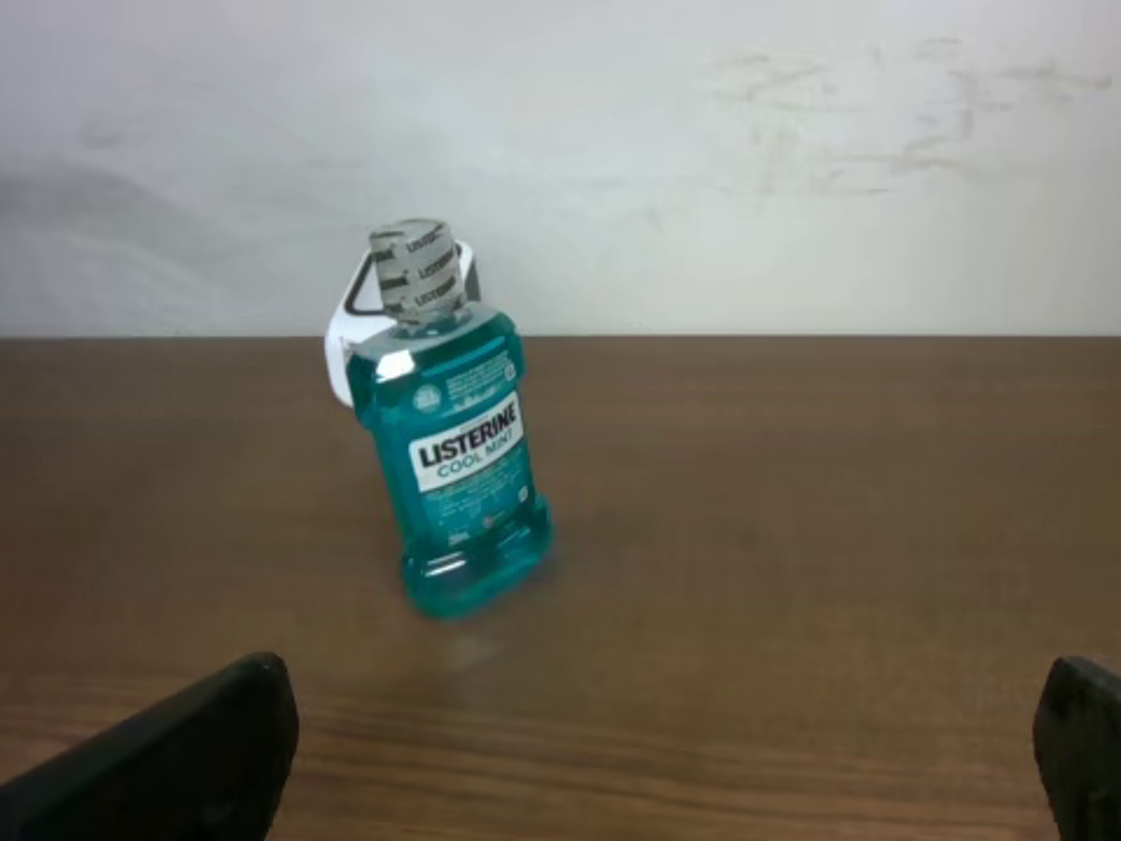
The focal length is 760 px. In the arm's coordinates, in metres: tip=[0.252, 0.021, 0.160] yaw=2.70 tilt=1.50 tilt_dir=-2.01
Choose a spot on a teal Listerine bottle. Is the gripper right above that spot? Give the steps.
Teal Listerine bottle: pixel (437, 370)
Going straight down, the gripper lands: below the image
Error right in the image ≈ -0.095 m
Error up in the image ≈ 0.219 m
Image right, in the arm's axes = (cos(yaw), sin(yaw)) = (cos(2.70), sin(2.70)) = (-0.904, 0.427)
Image up, in the arm's axes = (-sin(yaw), cos(yaw)) = (-0.427, -0.904)
Move = error right × image right + error up × image up = -0.095 × (-0.904, 0.427) + 0.219 × (-0.427, -0.904) = (-0.008, -0.239) m
Goal = tip + move = (0.252, 0.021) + (-0.008, -0.239) = (0.244, -0.218) m
Length of the move = √((-0.008)² + (-0.239)²) = 0.239 m
Lined up (within 0.02 m)? 0.239 ≥ 0.02, so no
